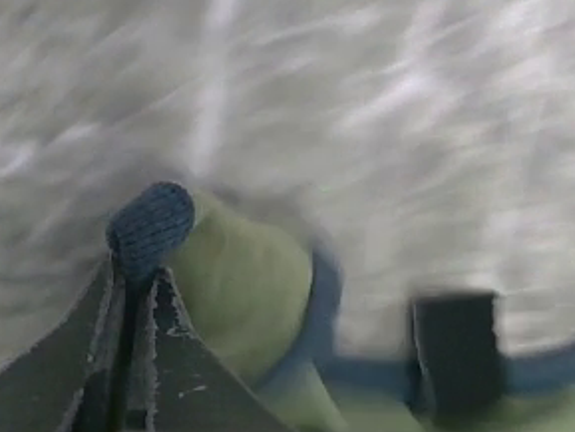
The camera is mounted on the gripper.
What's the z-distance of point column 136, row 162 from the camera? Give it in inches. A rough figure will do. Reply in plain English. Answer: Point column 136, row 162 has a depth from the camera of 7 in.
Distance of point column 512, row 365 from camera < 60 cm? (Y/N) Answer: Y
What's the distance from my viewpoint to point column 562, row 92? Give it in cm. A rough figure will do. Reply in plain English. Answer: Along the camera's viewing axis, point column 562, row 92 is 26 cm out.
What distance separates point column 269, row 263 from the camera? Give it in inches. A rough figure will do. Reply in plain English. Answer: From the lens, point column 269, row 263 is about 8 in away.
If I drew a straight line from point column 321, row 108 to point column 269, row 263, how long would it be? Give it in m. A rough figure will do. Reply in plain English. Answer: distance from point column 321, row 108 to point column 269, row 263 is roughly 0.04 m
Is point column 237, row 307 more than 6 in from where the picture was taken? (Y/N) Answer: Y
